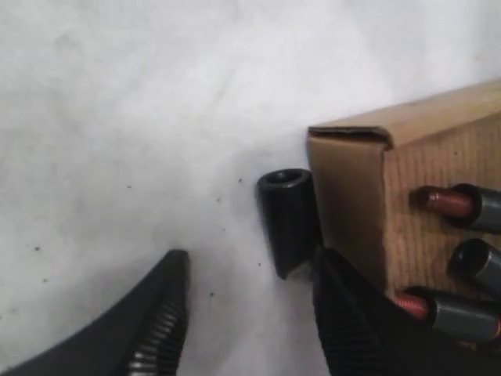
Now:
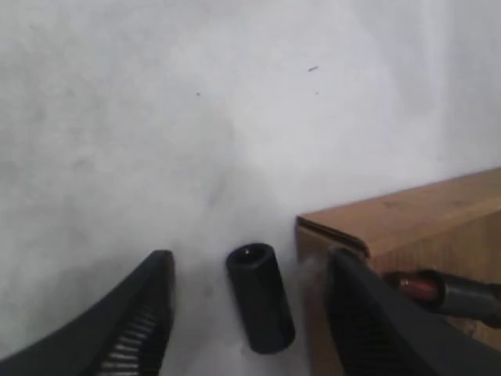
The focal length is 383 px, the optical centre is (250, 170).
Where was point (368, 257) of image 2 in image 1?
moved
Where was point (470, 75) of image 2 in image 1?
out of view
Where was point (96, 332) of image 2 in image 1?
on the gripper
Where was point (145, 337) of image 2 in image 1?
on the gripper
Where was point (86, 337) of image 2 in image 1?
on the gripper
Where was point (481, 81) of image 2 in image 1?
out of view
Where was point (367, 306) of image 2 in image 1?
on the gripper
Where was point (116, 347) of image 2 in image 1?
on the gripper
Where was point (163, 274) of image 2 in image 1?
on the gripper
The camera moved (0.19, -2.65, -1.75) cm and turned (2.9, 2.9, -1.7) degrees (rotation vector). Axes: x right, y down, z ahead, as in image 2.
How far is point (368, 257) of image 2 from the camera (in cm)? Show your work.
Match in image 1: it moved, so can't triangulate
Estimated depth ≈ 11.3 cm
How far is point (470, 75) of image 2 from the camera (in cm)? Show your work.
Match in image 1: out of view, so can't triangulate
Estimated depth ≈ 19.5 cm
